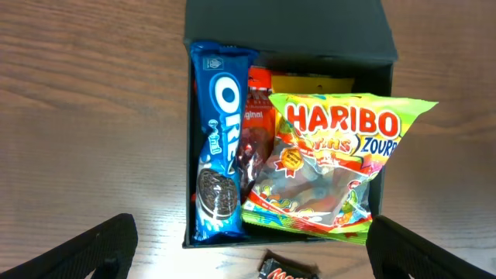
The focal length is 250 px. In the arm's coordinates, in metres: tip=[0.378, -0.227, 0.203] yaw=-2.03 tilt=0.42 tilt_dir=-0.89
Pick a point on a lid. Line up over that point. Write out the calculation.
Lid: pixel (335, 28)
Going straight down, the gripper lands at: (221, 168)
Gap right in the picture: about 0.106 m
Gap up in the picture: about 0.128 m
Picture right, in the arm's axes = (cos(yaw), sin(yaw)) = (cos(-2.03), sin(-2.03)) = (-0.443, -0.896)
Picture up, in the arm's axes = (-sin(yaw), cos(yaw)) = (0.896, -0.443)
Move = gap right * picture right + gap up * picture up = 0.106 * (-0.443, -0.896) + 0.128 * (0.896, -0.443) = (0.068, -0.152) m
Goal = tip + move = (0.378, -0.227) + (0.068, -0.152) = (0.446, -0.379) m
Length of the move = sqrt(0.068^2 + (-0.152)^2) = 0.167 m
Lined up already (within 0.02 m)? 0.167 >= 0.02, so no
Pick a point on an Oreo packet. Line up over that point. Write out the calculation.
Oreo packet: pixel (222, 62)
Going straight down, the gripper lands at: (221, 168)
Gap right in the picture: about 0.001 m
Gap up in the picture: about 0.089 m
Picture right, in the arm's axes = (cos(yaw), sin(yaw)) = (cos(-2.03), sin(-2.03)) = (-0.443, -0.896)
Picture up, in the arm's axes = (-sin(yaw), cos(yaw)) = (0.896, -0.443)
Move = gap right * picture right + gap up * picture up = 0.001 * (-0.443, -0.896) + 0.089 * (0.896, -0.443) = (0.079, -0.040) m
Goal = tip + move = (0.378, -0.227) + (0.079, -0.040) = (0.457, -0.267) m
Length of the move = sqrt(0.079^2 + (-0.040)^2) = 0.089 m
Lined up already (within 0.02 m)? 0.089 >= 0.02, so no
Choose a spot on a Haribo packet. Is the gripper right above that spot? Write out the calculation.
Haribo packet: pixel (342, 130)
Going straight down, the gripper lands at: (221, 168)
Gap right in the picture: about 0.098 m
Gap up in the picture: about 0.034 m
Picture right, in the arm's axes = (cos(yaw), sin(yaw)) = (cos(-2.03), sin(-2.03)) = (-0.443, -0.896)
Picture up, in the arm's axes = (-sin(yaw), cos(yaw)) = (0.896, -0.443)
Move = gap right * picture right + gap up * picture up = 0.098 * (-0.443, -0.896) + 0.034 * (0.896, -0.443) = (-0.013, -0.103) m
Goal = tip + move = (0.378, -0.227) + (-0.013, -0.103) = (0.365, -0.330) m
Length of the move = sqrt((-0.013)^2 + (-0.103)^2) = 0.104 m
Lined up (within 0.02 m)? 0.104 >= 0.02, so no
